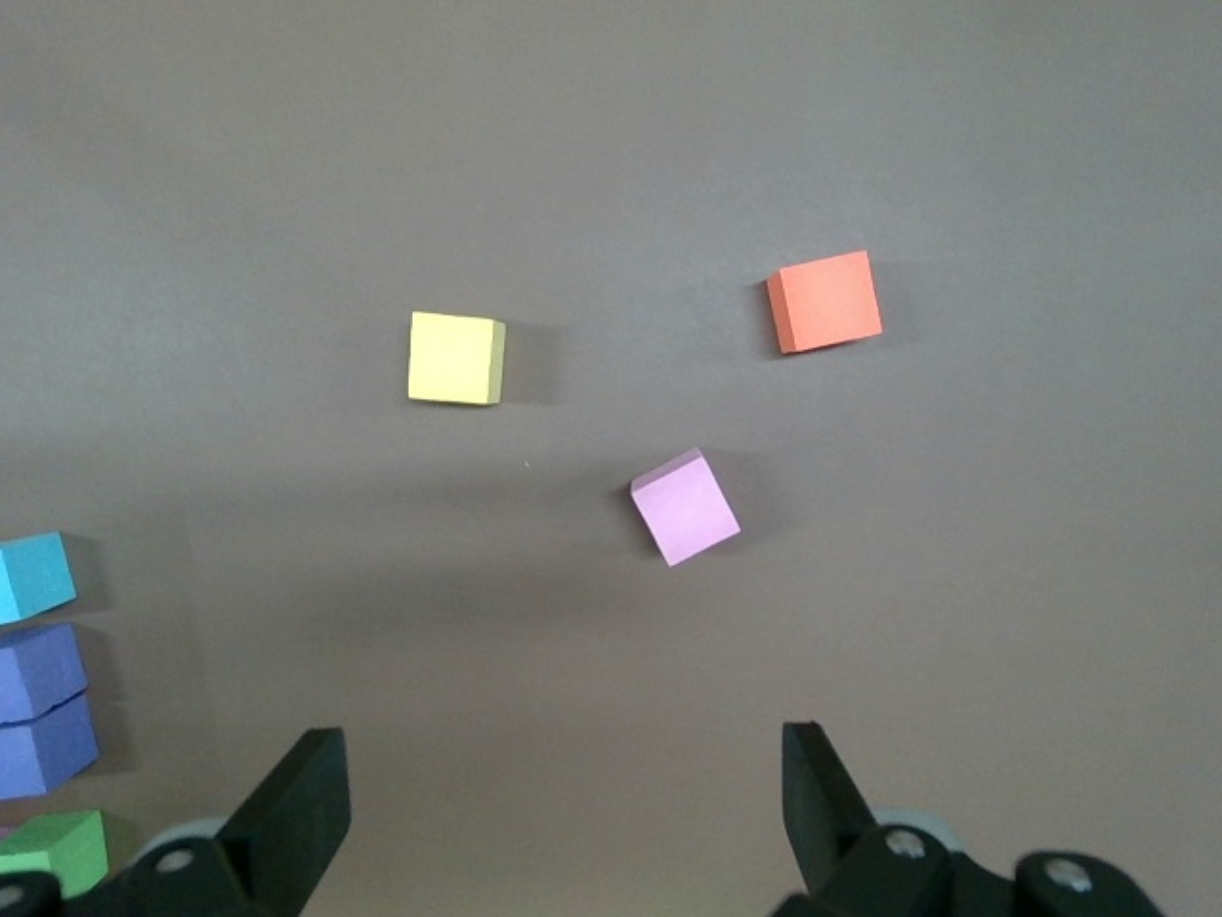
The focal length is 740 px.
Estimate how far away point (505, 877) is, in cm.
64.5
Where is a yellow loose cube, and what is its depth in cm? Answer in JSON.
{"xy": [455, 356], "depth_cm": 53.1}
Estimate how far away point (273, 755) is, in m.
0.640
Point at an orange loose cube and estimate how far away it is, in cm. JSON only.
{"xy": [825, 304], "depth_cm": 51.4}
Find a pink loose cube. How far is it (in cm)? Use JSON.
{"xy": [686, 505], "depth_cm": 53.7}
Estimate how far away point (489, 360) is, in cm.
53.1
